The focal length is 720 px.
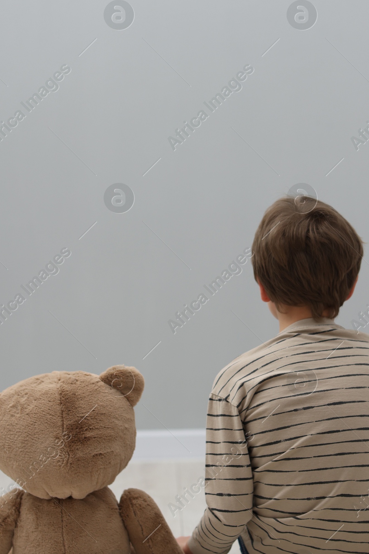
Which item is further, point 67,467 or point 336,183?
point 336,183

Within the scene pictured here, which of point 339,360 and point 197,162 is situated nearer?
point 339,360

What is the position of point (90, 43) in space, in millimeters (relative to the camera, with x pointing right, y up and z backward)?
(-278, 696, -2175)

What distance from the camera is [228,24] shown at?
217cm

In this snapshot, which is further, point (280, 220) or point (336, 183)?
point (336, 183)

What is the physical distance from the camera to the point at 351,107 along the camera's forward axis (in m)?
2.19

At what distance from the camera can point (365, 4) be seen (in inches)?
85.7

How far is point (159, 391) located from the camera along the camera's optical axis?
2.21 metres

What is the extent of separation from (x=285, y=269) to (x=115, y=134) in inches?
46.5

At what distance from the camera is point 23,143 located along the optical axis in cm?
218

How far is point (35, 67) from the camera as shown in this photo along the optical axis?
217 centimetres

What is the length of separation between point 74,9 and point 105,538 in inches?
62.4

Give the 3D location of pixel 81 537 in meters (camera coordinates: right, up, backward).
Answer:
(-0.17, -0.42, -1.16)

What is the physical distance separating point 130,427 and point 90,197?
1.11 meters

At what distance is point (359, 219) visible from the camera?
221cm

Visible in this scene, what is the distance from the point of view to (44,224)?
2.19m

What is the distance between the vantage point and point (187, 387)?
2214mm

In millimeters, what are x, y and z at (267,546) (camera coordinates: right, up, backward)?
(133, -433, -1145)

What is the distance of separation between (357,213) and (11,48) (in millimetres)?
1154

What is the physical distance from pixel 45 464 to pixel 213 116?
1348mm

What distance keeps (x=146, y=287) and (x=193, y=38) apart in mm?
761
